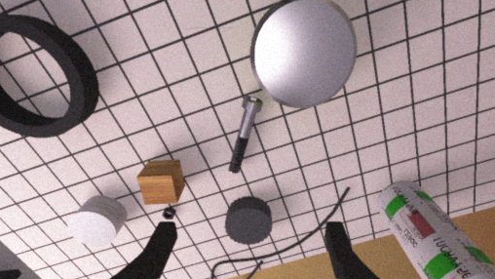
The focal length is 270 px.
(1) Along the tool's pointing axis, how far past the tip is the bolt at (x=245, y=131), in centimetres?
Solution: Estimated 12.3 centimeters.
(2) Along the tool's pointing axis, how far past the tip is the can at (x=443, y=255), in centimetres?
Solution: Estimated 3.9 centimeters.
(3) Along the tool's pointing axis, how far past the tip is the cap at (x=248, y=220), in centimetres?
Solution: Estimated 11.8 centimeters.
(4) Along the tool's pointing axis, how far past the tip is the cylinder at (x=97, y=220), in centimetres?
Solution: Estimated 10.6 centimeters.
